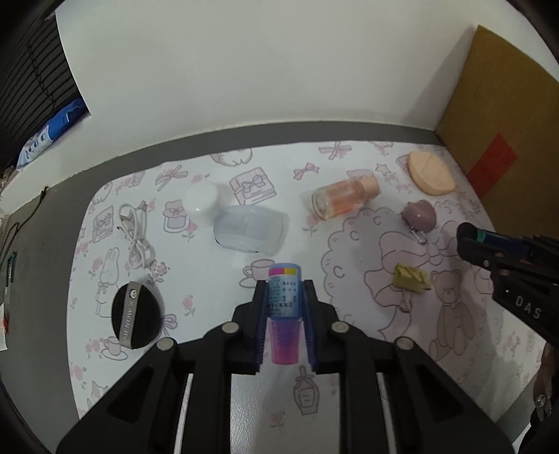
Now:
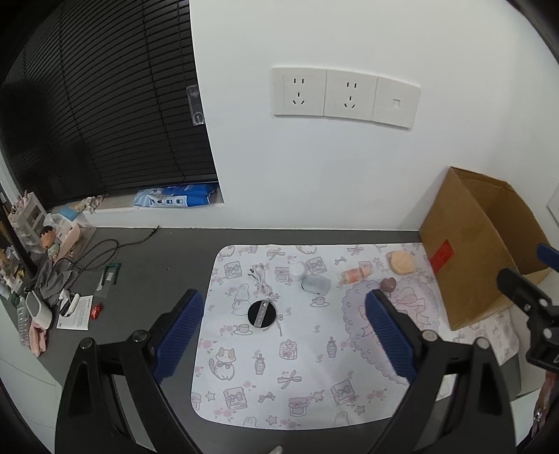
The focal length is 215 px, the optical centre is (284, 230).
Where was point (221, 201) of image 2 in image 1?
[87, 113]
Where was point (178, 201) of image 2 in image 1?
[42, 137]
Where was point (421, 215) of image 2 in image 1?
[439, 101]
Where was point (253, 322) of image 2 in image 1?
[118, 335]
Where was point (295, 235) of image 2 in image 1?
[213, 139]
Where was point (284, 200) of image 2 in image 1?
[178, 72]
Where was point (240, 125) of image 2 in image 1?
out of view
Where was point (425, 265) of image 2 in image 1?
[463, 182]
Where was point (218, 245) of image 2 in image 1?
[95, 188]
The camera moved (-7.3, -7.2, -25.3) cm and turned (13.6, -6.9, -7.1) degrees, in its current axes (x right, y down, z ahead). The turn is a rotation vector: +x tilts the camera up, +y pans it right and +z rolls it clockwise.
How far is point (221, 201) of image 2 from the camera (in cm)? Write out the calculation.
In image 1: (87, 113)
Lens distortion: too large to triangulate
Depth: about 48.0 cm
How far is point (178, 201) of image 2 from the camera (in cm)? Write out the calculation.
In image 1: (42, 137)
Lens distortion: too large to triangulate
Depth: about 45.6 cm
